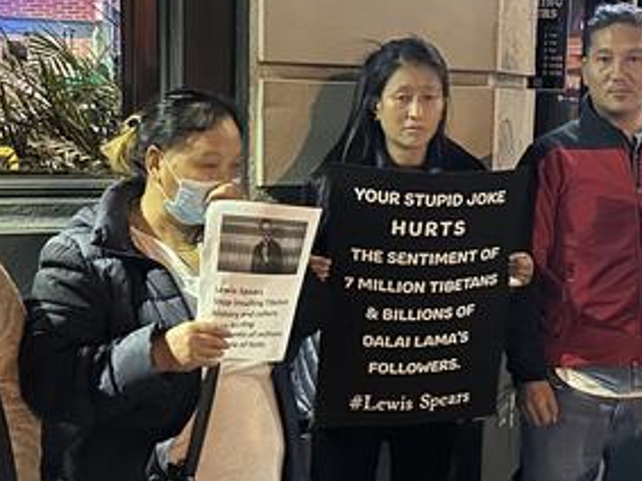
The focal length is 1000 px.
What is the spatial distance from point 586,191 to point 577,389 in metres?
0.62

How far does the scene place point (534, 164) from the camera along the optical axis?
3063mm

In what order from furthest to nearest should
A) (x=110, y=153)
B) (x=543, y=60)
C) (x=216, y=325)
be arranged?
1. (x=543, y=60)
2. (x=110, y=153)
3. (x=216, y=325)

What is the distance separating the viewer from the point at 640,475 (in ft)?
10.5

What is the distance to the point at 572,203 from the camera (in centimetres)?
300

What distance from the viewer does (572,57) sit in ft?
15.4

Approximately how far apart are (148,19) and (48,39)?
0.35 metres

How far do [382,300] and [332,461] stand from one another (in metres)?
0.49

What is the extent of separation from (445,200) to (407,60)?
413mm

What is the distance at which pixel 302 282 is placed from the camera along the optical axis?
254 cm

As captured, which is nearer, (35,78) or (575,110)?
(35,78)

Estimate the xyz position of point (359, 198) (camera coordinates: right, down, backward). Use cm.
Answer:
(11, -11, -272)

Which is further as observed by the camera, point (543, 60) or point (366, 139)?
point (543, 60)

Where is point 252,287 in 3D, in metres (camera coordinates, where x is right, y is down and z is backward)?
(-0.15, 0.10, -2.25)

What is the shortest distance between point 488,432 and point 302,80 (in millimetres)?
1552

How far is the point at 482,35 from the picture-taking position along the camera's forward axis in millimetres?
3775

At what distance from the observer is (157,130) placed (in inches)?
97.2

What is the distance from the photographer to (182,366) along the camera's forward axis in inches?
89.1

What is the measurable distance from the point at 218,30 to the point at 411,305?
50.4 inches

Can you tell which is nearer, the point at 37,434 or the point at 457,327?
the point at 37,434

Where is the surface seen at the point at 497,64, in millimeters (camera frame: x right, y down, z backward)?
(688, -683, -3827)

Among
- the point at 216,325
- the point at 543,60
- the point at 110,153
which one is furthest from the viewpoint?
the point at 543,60

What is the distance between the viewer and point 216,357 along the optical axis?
2241 millimetres
